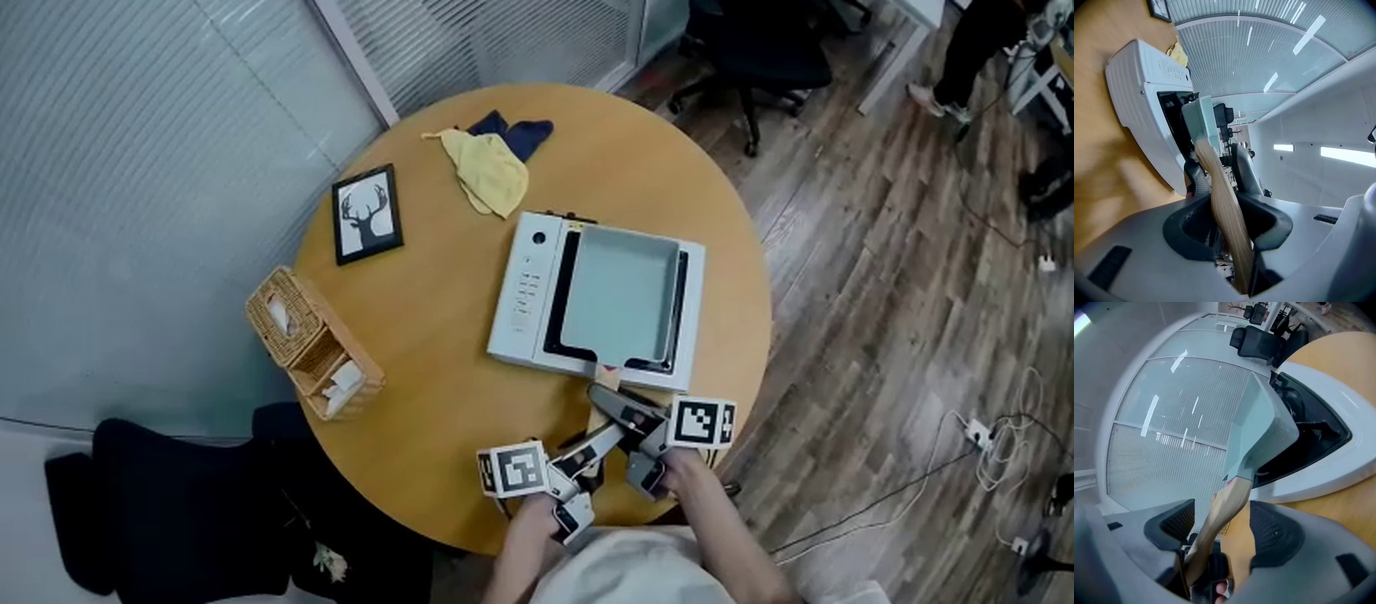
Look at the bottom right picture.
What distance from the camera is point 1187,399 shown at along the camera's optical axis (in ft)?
2.541

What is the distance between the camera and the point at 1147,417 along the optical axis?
718mm

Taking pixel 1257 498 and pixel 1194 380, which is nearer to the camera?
pixel 1257 498

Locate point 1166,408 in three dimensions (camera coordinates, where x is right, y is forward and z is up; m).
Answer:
(-0.591, 0.747, 0.455)

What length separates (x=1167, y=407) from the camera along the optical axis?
2.457 feet

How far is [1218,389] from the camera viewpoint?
81.4cm

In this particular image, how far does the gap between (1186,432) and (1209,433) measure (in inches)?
8.32

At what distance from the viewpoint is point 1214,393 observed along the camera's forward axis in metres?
0.809

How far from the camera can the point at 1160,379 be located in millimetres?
726

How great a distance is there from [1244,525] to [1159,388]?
1.368 m

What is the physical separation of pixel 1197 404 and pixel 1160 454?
0.609 metres

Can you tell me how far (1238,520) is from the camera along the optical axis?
0.336 metres

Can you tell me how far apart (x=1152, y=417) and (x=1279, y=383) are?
3.498ft

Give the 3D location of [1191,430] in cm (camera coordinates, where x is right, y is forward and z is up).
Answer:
(-30.9, 78.5, 20.7)

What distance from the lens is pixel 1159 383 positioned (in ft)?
2.384

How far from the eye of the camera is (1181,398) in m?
0.766

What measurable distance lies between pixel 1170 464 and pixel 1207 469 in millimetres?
367

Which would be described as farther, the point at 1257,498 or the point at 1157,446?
the point at 1157,446

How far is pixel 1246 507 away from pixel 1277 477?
273 millimetres

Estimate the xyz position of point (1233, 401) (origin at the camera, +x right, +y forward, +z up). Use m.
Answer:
(0.090, 0.836, 0.526)

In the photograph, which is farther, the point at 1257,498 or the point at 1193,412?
the point at 1193,412
